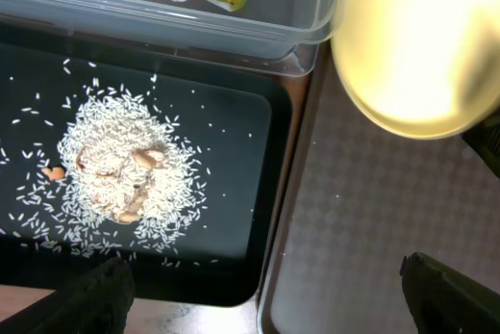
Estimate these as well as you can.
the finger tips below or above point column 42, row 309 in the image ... above
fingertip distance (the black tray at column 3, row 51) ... 28.3 centimeters
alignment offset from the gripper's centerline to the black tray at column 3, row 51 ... left 20.7 centimeters and up 4.2 centimeters
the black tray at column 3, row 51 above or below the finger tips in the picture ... above
